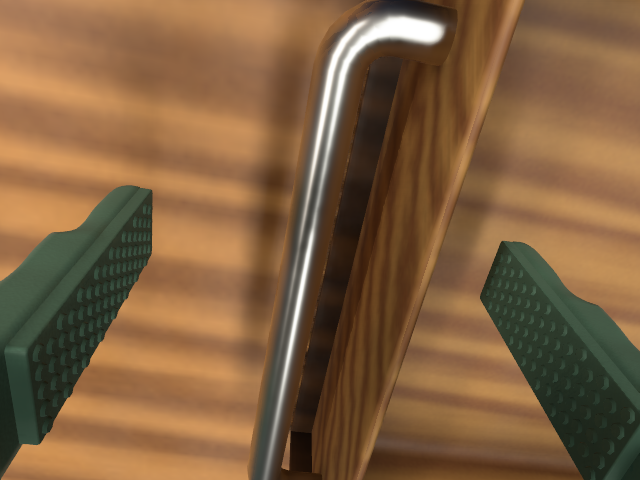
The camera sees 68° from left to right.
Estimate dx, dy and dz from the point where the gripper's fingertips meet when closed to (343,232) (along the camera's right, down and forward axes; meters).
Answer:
(0.007, -0.005, 0.038)

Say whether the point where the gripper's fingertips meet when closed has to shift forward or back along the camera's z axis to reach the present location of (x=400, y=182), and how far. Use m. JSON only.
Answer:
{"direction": "back", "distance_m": 0.020}

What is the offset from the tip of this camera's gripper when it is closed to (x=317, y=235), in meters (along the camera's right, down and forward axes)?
(-0.003, -0.003, -0.025)

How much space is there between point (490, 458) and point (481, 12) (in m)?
0.213

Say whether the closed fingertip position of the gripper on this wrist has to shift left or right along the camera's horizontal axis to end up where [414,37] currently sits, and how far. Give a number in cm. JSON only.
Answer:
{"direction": "right", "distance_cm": 1.7}

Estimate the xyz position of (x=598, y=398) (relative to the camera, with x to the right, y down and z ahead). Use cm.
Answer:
(5.6, 3.2, 9.7)

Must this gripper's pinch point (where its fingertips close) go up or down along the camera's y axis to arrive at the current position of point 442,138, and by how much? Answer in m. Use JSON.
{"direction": "up", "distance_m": 0.023}

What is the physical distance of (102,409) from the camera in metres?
0.227

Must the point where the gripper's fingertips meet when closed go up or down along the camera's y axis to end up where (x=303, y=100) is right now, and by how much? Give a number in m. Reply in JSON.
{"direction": "up", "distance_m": 0.050}

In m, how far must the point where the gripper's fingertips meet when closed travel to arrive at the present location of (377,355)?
0.038

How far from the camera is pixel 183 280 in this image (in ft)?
0.640

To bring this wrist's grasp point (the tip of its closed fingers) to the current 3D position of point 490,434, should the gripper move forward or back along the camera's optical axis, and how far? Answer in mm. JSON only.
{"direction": "forward", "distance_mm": 80}

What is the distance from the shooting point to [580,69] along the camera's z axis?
0.491 feet

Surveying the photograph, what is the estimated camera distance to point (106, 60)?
6.11 inches

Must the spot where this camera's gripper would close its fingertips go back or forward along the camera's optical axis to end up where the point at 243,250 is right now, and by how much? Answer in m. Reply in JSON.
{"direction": "forward", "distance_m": 0.043}

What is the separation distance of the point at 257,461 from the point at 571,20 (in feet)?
0.562

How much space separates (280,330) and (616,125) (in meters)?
0.129

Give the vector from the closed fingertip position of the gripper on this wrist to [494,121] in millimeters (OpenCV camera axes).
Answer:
(55, -41, 10)

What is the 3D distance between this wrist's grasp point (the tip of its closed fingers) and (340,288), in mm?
53

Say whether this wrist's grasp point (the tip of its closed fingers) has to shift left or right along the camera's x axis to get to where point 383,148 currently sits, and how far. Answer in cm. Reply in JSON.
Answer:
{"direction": "right", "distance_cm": 1.8}
